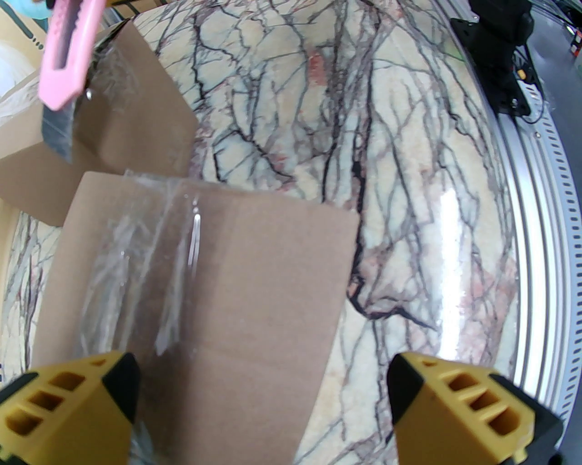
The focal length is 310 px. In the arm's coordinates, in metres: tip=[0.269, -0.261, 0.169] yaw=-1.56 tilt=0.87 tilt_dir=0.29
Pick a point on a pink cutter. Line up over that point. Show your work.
Pink cutter: at (73, 26)
Spot straight below the gripper: (310, 341)
Gap right in the picture: about -0.058 m
Gap up in the picture: about 0.121 m
Picture right, in the arm's axes = (cos(yaw), sin(yaw)) = (cos(-1.56), sin(-1.56)) = (0.011, -1.000)
Picture up, in the arm's axes = (-sin(yaw), cos(yaw)) = (1.000, 0.011)
Move = gap right * picture right + gap up * picture up = -0.058 * (0.011, -1.000) + 0.121 * (1.000, 0.011) = (0.120, 0.059) m
Target = tip + move = (0.269, -0.261) + (0.120, 0.059) = (0.389, -0.202) m
Distance to move = sqrt(0.120^2 + 0.059^2) = 0.134 m
Lined up to begin with (within 0.02 m)? 0.134 >= 0.02, so no
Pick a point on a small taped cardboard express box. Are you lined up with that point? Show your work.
Small taped cardboard express box: at (136, 123)
Spot straight below the gripper: (310, 341)
Gap right in the picture: about -0.115 m
Gap up in the picture: about 0.167 m
Picture right, in the arm's axes = (cos(yaw), sin(yaw)) = (cos(-1.56), sin(-1.56)) = (0.011, -1.000)
Picture up, in the arm's axes = (-sin(yaw), cos(yaw)) = (1.000, 0.011)
Move = gap right * picture right + gap up * picture up = -0.115 * (0.011, -1.000) + 0.167 * (1.000, 0.011) = (0.166, 0.117) m
Target = tip + move = (0.269, -0.261) + (0.166, 0.117) = (0.435, -0.144) m
Distance to move = sqrt(0.166^2 + 0.117^2) = 0.203 m
Lined up (within 0.02 m)? 0.203 >= 0.02, so no
